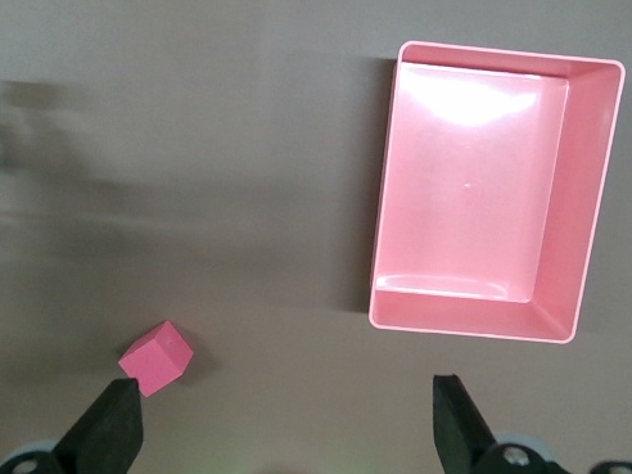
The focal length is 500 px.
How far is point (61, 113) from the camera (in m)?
0.637
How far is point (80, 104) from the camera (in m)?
0.635
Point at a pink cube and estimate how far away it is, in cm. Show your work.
Position in the image: (158, 357)
Edge pixels: (141, 338), (172, 379)
Apparent size = sqrt((172 - 141)^2 + (379 - 338)^2) = 51 px
Actual size ≈ 6.6 cm
Depth = focal length * actual size / apparent size = 500 * 6.6 / 51 = 64.7 cm
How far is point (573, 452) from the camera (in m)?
0.712
